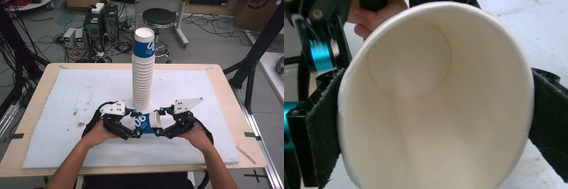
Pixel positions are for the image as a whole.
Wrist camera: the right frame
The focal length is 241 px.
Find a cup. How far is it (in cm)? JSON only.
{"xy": [430, 113], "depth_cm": 14.1}
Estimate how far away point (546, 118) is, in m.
0.089
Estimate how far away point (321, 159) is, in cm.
8.0
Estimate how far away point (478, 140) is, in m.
0.116
